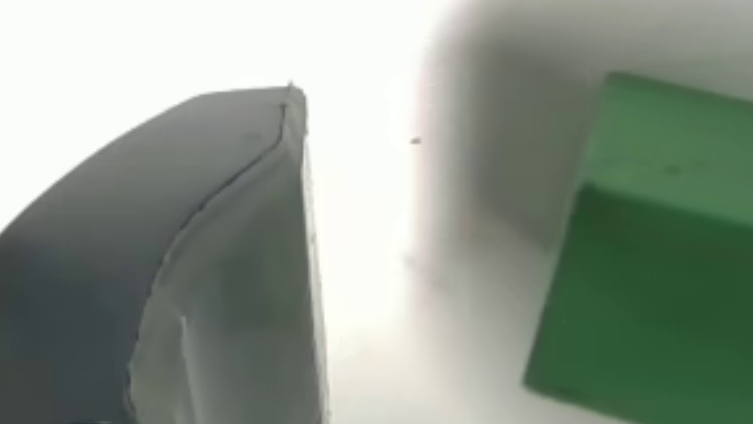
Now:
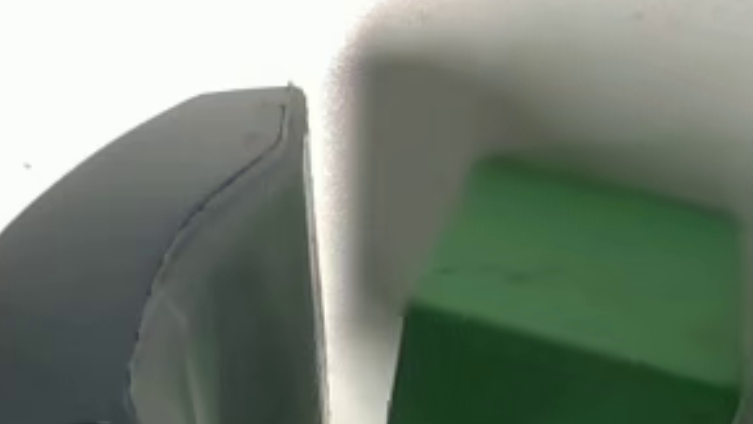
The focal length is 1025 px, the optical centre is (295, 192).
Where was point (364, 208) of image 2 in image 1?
[487, 132]
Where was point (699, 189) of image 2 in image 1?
out of view
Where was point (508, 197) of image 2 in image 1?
[633, 107]
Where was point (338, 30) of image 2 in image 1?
out of view
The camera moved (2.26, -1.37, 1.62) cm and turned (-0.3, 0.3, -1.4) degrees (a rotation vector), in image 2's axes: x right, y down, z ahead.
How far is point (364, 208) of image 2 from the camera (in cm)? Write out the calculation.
Same point in image 1: (487, 132)
Lens distortion: small
Corrected for the turn = (487, 132) rotated by (0.3, -0.3, 1.4) degrees = (483, 131)
Disparity in x = 483 - 364 = 119 px
Pixels from centre = 483 - 295 = 188 px
Depth = (focal length * move right - pixels from centre * move ahead) / disparity = (1025 * 2.26 - 188 * 1.62) / 119 = (2316.5 - 304.56) / 119 = 2011.94 / 119 = 16.9 cm
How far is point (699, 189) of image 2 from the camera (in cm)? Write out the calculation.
Same point in image 1: out of view, so can't triangulate
Depth: about 14.7 cm
